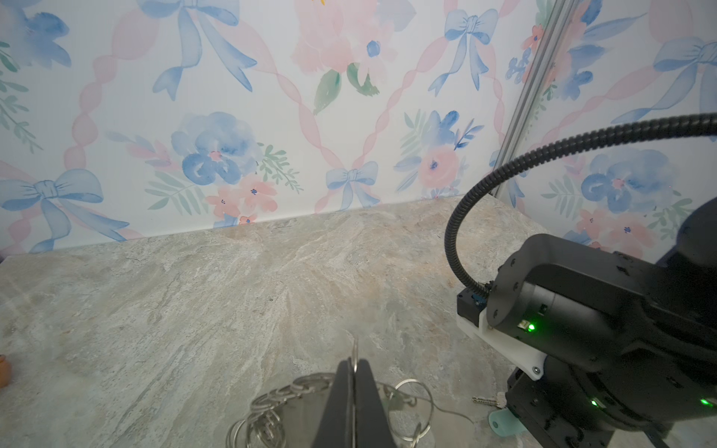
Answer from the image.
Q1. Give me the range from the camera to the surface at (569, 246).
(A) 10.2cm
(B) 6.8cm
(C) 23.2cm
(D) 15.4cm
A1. (D) 15.4cm

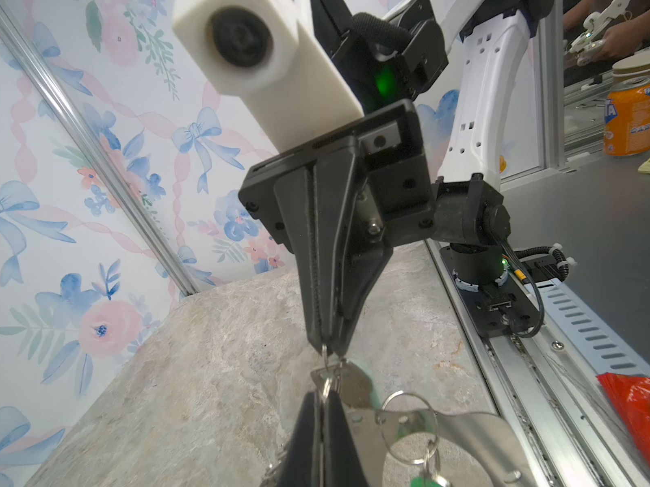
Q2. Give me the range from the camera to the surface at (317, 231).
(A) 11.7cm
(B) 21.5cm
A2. (A) 11.7cm

